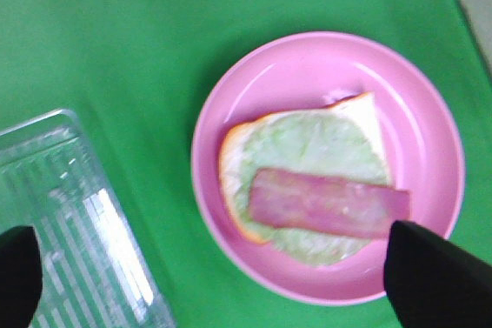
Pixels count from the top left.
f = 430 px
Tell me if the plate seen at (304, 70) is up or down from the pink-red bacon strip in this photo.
up
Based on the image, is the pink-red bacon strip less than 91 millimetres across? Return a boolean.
true
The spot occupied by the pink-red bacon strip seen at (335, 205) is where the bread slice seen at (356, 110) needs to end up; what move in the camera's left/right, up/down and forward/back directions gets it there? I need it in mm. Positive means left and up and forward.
20, -73, -10
